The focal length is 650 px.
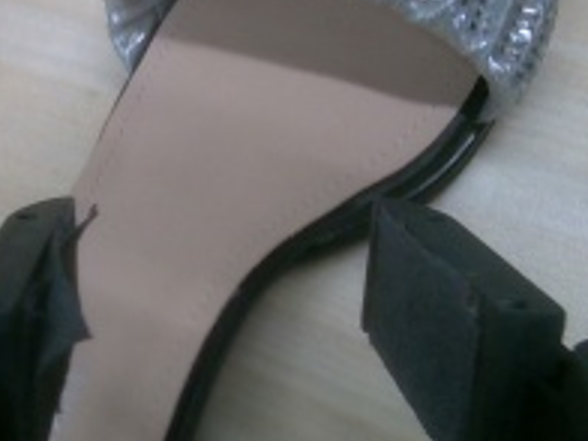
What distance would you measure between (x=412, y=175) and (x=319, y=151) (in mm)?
21

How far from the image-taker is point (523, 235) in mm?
156

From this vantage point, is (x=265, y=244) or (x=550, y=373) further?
(x=265, y=244)

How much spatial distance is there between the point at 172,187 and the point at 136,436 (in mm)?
58

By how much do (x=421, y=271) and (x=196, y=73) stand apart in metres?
0.095

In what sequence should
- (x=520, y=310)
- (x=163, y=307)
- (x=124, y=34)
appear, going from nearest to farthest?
(x=520, y=310)
(x=163, y=307)
(x=124, y=34)

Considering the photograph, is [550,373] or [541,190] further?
[541,190]

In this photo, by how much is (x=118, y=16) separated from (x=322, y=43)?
5.5 centimetres

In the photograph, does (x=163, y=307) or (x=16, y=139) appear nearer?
(x=163, y=307)

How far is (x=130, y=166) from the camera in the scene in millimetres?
159

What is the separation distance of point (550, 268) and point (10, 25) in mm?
158

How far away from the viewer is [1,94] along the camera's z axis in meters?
0.179

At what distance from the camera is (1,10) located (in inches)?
7.30

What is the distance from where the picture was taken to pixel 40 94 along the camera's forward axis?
0.177 m

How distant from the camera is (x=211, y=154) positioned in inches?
6.24

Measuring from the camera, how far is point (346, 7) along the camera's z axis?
0.163 metres

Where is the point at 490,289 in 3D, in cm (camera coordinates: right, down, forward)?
(2.2, 0.8, 8.0)

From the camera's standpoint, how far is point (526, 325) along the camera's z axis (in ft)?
0.251

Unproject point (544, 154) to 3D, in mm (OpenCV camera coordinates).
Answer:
(55, -15, 160)

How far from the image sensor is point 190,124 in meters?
0.161

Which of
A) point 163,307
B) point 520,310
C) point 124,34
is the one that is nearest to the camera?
point 520,310

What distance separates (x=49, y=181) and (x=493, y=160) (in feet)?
0.366

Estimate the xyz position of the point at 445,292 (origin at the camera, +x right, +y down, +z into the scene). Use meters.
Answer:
(0.018, 0.009, 0.085)
